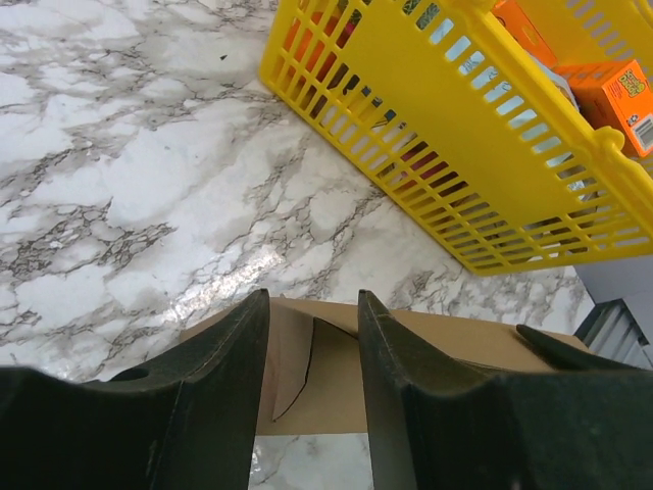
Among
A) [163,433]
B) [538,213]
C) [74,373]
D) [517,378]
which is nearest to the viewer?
[517,378]

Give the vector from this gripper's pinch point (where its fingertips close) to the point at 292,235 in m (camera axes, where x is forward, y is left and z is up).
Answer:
(0.270, 0.032, 0.034)

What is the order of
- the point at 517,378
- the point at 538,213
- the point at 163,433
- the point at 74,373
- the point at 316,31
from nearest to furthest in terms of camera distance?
the point at 517,378
the point at 163,433
the point at 74,373
the point at 316,31
the point at 538,213

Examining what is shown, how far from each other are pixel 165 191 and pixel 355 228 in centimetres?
20.7

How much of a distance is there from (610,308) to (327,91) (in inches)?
24.59

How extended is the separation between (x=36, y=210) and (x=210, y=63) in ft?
0.77

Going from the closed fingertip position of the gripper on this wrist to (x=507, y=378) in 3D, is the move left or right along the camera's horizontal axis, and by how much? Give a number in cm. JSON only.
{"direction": "right", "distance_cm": 2.1}

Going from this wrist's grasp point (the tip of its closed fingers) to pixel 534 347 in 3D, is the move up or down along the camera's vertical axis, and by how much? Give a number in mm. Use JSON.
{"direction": "down", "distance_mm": 41}

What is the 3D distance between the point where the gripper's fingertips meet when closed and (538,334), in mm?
168

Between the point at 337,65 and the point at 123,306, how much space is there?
11.27 inches

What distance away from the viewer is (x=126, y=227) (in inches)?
13.42

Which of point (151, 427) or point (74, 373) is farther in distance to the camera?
point (74, 373)

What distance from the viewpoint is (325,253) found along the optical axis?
1.419ft

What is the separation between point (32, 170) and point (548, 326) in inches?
25.52

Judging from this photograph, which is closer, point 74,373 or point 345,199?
point 74,373

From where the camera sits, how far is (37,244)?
30.5cm

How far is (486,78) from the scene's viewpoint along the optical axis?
31.7cm

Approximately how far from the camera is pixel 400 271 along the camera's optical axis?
0.48m

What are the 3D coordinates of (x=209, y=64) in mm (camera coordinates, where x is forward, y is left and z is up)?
(432, 130, 201)

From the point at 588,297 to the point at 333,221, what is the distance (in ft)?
1.61

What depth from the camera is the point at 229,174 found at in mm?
404

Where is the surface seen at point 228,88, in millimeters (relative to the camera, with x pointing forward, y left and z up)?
(435, 110, 176)

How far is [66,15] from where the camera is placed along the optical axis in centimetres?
37.0

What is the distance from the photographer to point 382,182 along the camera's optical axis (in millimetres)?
476

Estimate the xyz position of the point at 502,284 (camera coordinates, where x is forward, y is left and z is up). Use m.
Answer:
(0.562, -0.244, -0.048)

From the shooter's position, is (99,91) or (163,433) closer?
(163,433)

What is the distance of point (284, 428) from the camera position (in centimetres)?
18.2
